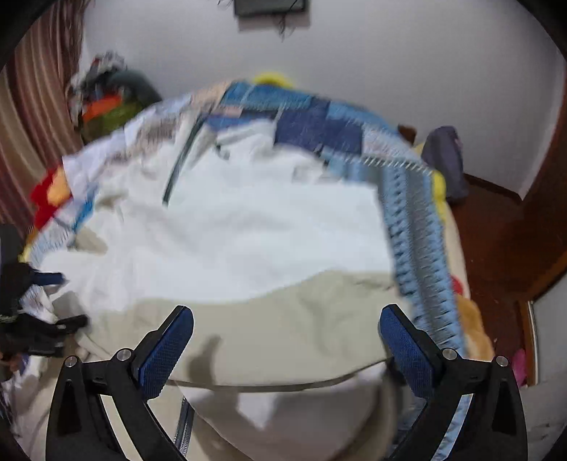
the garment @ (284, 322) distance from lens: 15 cm
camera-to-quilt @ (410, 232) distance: 25 cm
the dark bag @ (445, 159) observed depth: 100 cm
